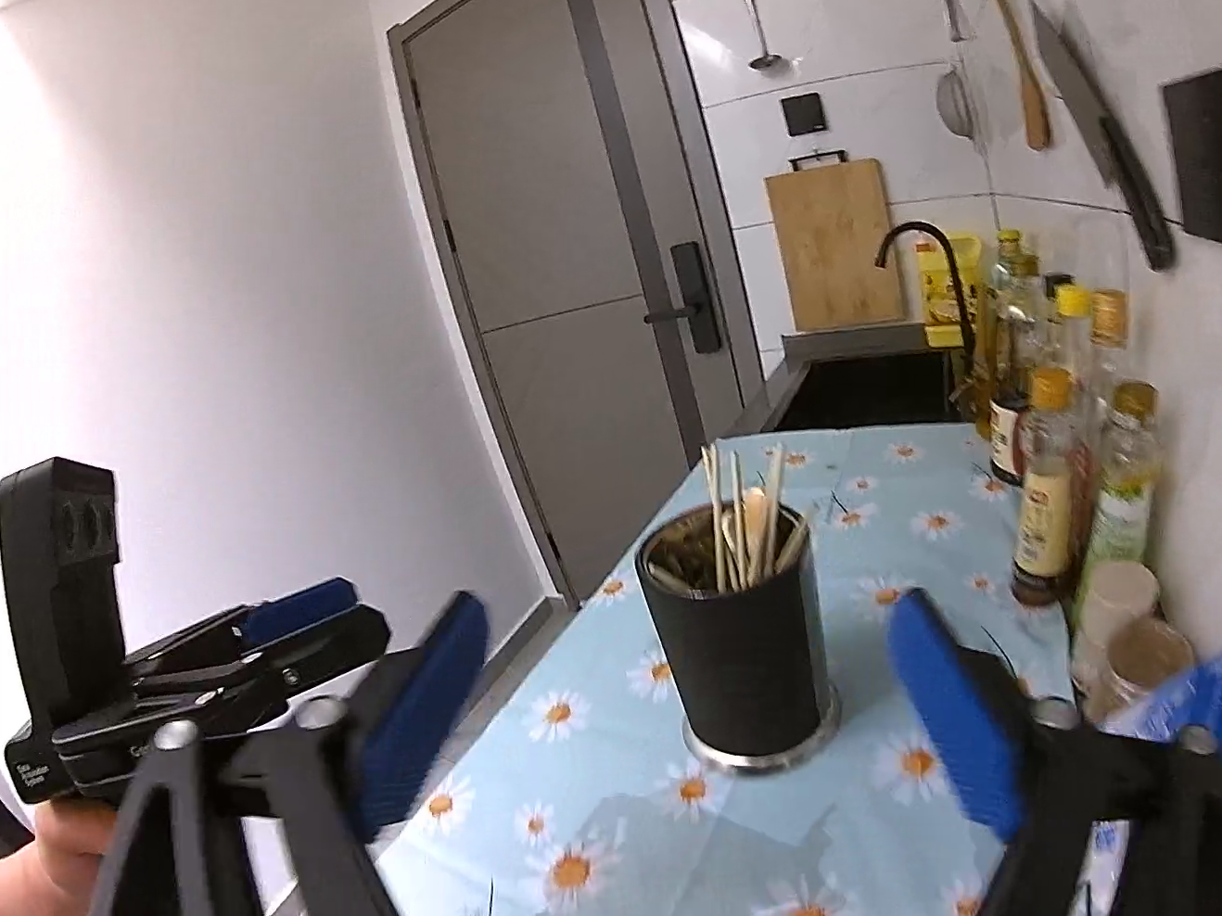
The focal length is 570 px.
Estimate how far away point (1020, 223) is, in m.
0.756
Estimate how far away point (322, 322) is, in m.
1.275
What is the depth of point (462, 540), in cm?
171.8
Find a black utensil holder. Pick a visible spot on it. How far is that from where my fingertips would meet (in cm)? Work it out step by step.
Where the fingertips would meet: at (690, 605), depth ≈ 12.9 cm
Black utensil holder: at (745, 655), depth ≈ 30.9 cm
Forward = object depth - fingertip depth = 30.9 - 12.9 = 18.0 cm
Right of the fingertips ≈ 3.3 cm
Down from the fingertips ≈ 8.1 cm
Straight-line distance = √(forward² + right² + down²) = √(18.0² + 3.3² + 8.1²) = 20.0 cm
